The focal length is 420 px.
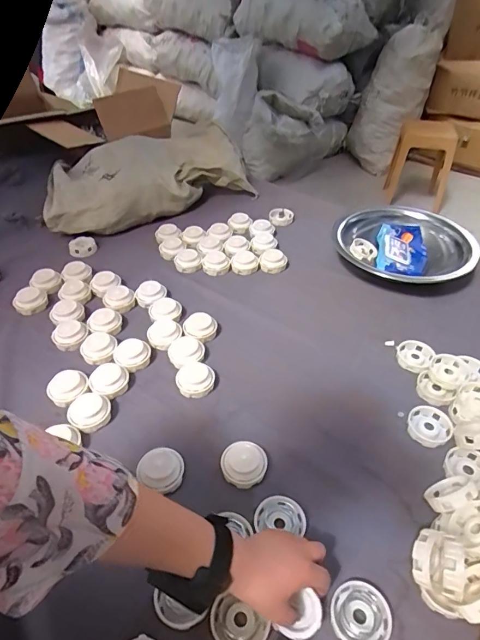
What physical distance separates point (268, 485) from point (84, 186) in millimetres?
803

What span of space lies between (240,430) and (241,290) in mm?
331

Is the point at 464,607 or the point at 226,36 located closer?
the point at 464,607

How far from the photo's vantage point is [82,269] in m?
0.86

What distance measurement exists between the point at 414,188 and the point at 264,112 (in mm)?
1080

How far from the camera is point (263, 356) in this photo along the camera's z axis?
73.8 cm

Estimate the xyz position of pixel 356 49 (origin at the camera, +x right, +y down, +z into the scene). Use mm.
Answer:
(558, -1298, 2011)

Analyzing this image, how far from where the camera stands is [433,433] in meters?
0.61

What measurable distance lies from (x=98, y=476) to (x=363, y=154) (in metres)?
2.46

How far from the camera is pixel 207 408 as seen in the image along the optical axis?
0.64 m

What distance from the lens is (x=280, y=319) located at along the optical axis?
2.622 ft

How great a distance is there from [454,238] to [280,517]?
2.199 ft

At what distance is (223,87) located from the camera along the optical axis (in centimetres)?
232.3

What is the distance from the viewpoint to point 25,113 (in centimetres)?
135.8

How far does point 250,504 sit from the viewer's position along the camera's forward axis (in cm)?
53.1

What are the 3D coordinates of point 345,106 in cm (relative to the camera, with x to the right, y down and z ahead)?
(58.0, -117.3, 230.4)

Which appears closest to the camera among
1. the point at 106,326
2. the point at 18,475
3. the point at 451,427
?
the point at 18,475

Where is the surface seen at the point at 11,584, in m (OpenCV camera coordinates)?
(-0.162, 0.187, 0.297)

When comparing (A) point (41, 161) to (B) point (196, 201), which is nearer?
(B) point (196, 201)

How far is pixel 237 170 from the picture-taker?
1089mm

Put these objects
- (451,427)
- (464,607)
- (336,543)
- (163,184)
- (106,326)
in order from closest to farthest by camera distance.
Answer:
1. (464,607)
2. (336,543)
3. (451,427)
4. (106,326)
5. (163,184)

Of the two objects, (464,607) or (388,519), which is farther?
(388,519)

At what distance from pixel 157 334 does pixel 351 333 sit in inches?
13.49
